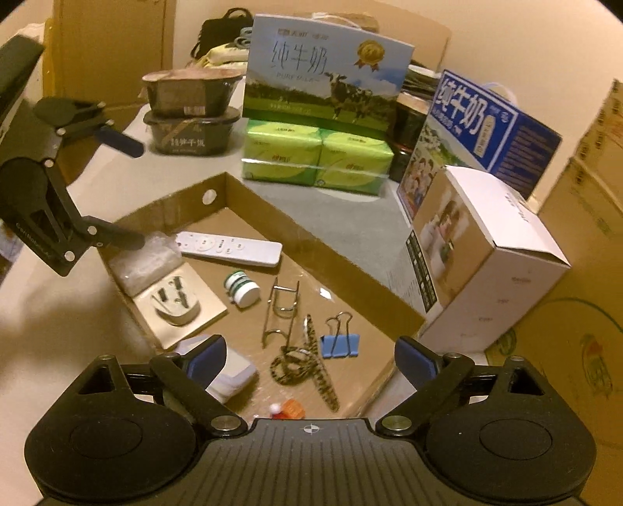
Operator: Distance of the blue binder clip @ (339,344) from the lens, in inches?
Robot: It's 12.2 inches away.
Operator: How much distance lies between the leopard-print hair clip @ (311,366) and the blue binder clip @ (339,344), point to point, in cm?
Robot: Around 4.0 centimetres.
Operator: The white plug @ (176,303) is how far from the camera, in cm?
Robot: About 28.1 centimetres.
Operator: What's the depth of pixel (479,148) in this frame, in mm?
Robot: About 310 millimetres.
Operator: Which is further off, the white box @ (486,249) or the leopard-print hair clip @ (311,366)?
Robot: the leopard-print hair clip
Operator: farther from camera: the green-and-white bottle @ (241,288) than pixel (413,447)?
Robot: Yes
